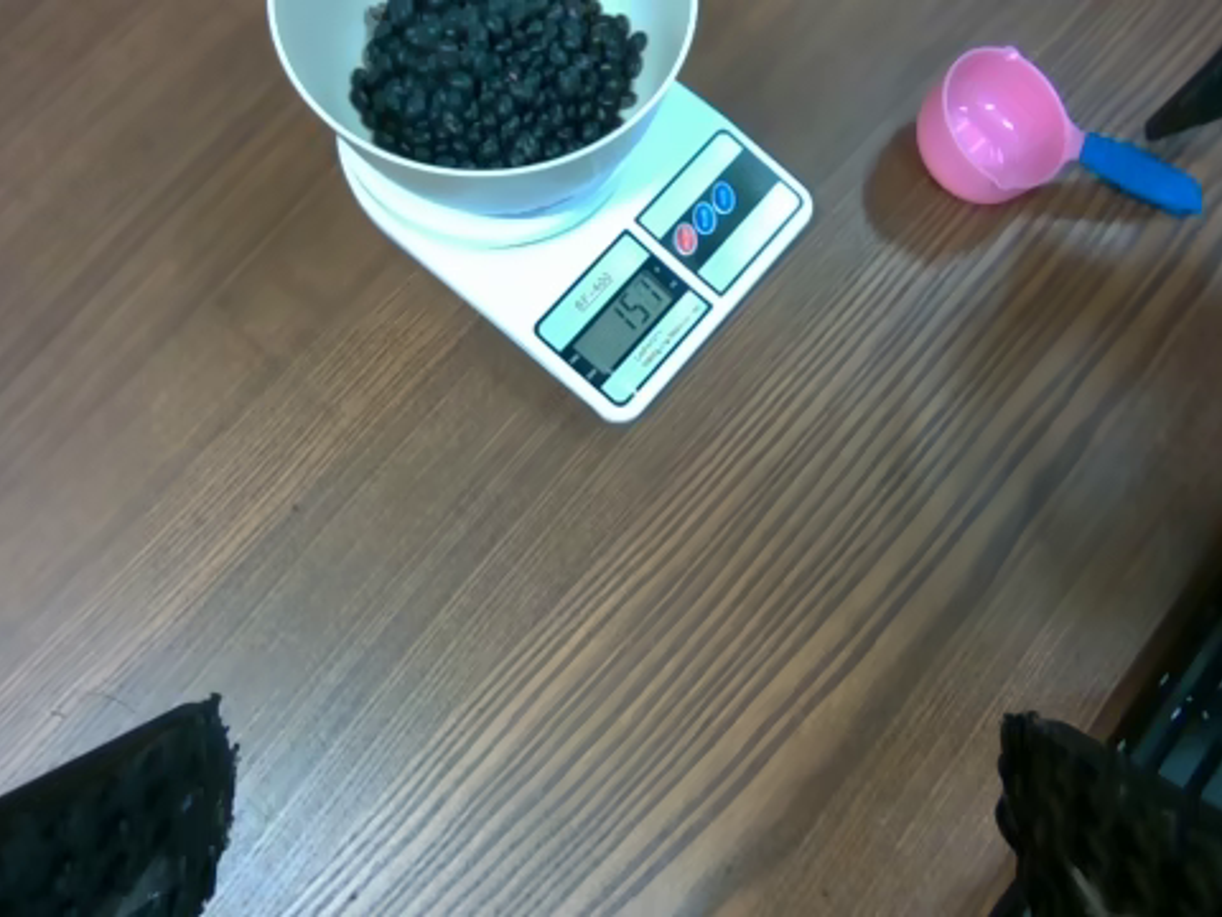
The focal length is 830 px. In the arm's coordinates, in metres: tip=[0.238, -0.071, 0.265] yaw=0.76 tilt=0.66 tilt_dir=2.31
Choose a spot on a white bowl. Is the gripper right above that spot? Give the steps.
White bowl: at (322, 59)
Where the gripper would land: (620, 662)
Error right in the picture ~ -0.127 m
Error up in the picture ~ 0.245 m
Picture right, in the arm's axes = (cos(yaw), sin(yaw)) = (cos(0.76), sin(0.76)) = (0.725, 0.689)
Picture up, in the arm's axes = (-sin(yaw), cos(yaw)) = (-0.689, 0.725)
Move = error right * picture right + error up * picture up = -0.127 * (0.725, 0.689) + 0.245 * (-0.689, 0.725) = (-0.261, 0.090) m
Goal = tip + move = (0.238, -0.071) + (-0.261, 0.090) = (-0.023, 0.019) m
Distance to move = sqrt((-0.261)**2 + 0.090**2) = 0.276 m
Lined up (within 0.02 m)? 0.276 >= 0.02, so no
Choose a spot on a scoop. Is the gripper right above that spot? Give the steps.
Scoop: at (1001, 138)
Where the gripper would land: (620, 662)
Error right in the picture ~ 0.190 m
Error up in the picture ~ 0.258 m
Picture right, in the arm's axes = (cos(yaw), sin(yaw)) = (cos(0.76), sin(0.76)) = (0.725, 0.689)
Picture up, in the arm's axes = (-sin(yaw), cos(yaw)) = (-0.689, 0.725)
Move = error right * picture right + error up * picture up = 0.190 * (0.725, 0.689) + 0.258 * (-0.689, 0.725) = (-0.040, 0.318) m
Goal = tip + move = (0.238, -0.071) + (-0.040, 0.318) = (0.198, 0.247) m
Distance to move = sqrt((-0.040)**2 + 0.318**2) = 0.321 m
Lined up (within 0.02 m)? 0.321 >= 0.02, so no
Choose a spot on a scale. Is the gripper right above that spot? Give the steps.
Scale: at (607, 278)
Where the gripper would land: (620, 662)
Error right in the picture ~ -0.008 m
Error up in the picture ~ 0.173 m
Picture right, in the arm's axes = (cos(yaw), sin(yaw)) = (cos(0.76), sin(0.76)) = (0.725, 0.689)
Picture up, in the arm's axes = (-sin(yaw), cos(yaw)) = (-0.689, 0.725)
Move = error right * picture right + error up * picture up = -0.008 * (0.725, 0.689) + 0.173 * (-0.689, 0.725) = (-0.125, 0.120) m
Goal = tip + move = (0.238, -0.071) + (-0.125, 0.120) = (0.113, 0.049) m
Distance to move = sqrt((-0.125)**2 + 0.120**2) = 0.173 m
Lined up (within 0.02 m)? 0.173 >= 0.02, so no
